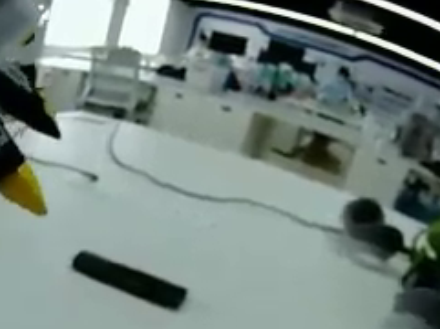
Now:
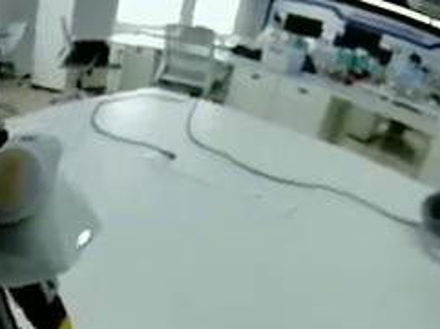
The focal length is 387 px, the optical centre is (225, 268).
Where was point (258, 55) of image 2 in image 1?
[182, 74]
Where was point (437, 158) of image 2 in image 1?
[360, 166]
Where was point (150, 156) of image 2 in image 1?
[72, 178]
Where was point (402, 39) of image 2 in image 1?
[326, 52]
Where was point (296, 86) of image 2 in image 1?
[219, 104]
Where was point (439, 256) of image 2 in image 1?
[361, 259]
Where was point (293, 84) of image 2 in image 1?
[216, 102]
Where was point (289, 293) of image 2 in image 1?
[210, 304]
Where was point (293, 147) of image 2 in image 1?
[213, 163]
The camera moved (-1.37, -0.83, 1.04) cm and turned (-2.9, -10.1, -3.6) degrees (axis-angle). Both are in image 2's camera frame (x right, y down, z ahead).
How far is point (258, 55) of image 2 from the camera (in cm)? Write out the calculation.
Match in image 1: (182, 74)
Lens distortion: too large to triangulate
Depth ~ 286.1 cm
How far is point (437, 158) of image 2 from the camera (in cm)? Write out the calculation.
Match in image 1: (360, 166)
Lens distortion: too large to triangulate
Depth ~ 228.8 cm
